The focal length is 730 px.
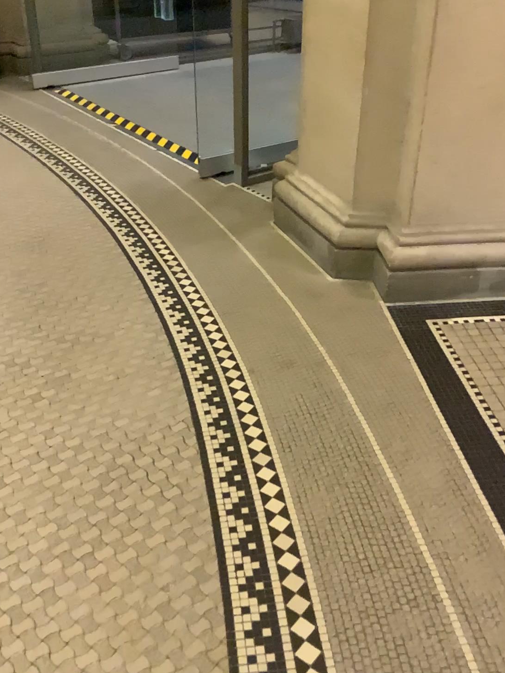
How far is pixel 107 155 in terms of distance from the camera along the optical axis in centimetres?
437

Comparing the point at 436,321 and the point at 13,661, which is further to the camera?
the point at 436,321

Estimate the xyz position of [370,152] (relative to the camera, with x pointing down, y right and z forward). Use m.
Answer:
(-0.73, 0.47, 2.88)

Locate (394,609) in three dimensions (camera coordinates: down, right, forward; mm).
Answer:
(621, 323, 1669)

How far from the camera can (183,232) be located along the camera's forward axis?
3.46 meters

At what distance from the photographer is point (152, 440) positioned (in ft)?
7.13

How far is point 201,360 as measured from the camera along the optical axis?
254 centimetres

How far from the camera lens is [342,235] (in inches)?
121

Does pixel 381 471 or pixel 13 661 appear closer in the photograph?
pixel 13 661

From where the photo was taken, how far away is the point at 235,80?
3754 millimetres

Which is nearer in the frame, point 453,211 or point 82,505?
point 82,505

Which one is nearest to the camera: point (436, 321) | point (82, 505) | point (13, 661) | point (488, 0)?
point (13, 661)

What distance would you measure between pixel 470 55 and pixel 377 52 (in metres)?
0.35

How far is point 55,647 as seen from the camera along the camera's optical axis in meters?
1.59

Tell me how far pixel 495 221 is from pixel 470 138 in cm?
36

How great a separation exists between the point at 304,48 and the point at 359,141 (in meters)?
0.49

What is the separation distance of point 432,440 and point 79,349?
49.0 inches

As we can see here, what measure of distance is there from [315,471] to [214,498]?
299 millimetres

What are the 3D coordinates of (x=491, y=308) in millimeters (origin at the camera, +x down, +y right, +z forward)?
(-111, 946, 2885)

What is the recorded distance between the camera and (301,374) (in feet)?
8.10

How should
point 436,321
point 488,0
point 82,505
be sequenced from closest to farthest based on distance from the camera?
point 82,505 < point 488,0 < point 436,321

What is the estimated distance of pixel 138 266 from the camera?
3.16 m

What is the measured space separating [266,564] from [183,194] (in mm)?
2495
